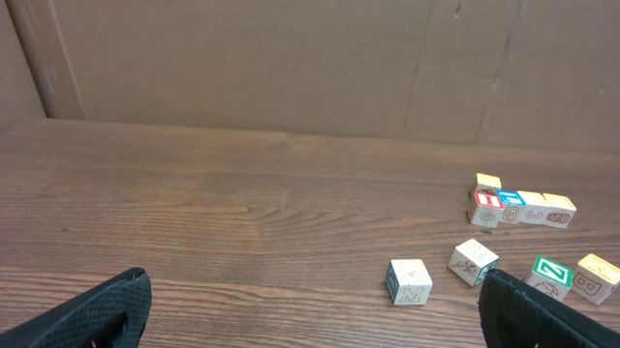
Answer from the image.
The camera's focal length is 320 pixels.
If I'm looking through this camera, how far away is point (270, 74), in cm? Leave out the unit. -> 57
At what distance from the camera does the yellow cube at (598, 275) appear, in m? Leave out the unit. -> 0.29
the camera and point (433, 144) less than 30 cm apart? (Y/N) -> N
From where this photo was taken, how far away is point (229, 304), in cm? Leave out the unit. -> 28
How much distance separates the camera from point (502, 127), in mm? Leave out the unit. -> 603
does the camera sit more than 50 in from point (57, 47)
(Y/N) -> N
